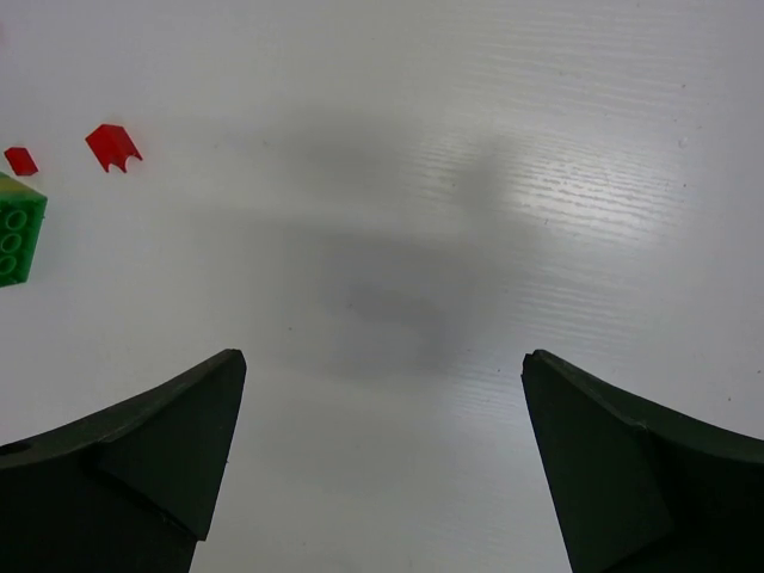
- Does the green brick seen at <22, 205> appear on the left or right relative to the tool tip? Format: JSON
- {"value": "left"}
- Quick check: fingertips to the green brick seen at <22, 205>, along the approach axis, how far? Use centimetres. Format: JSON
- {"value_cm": 14.9}
